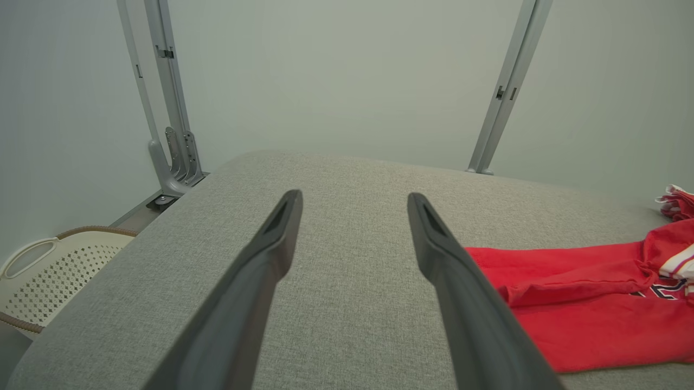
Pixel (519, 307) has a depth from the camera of 25.9 centimeters.
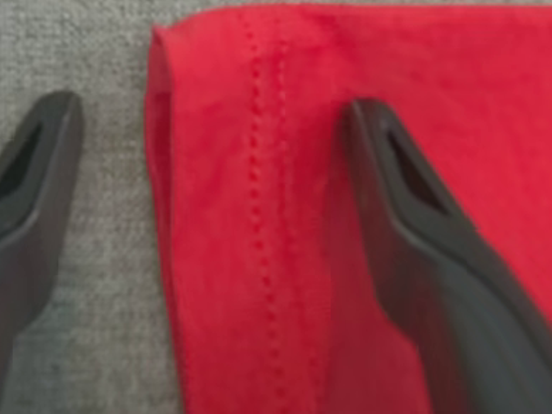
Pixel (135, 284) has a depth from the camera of 9.2 centimeters.
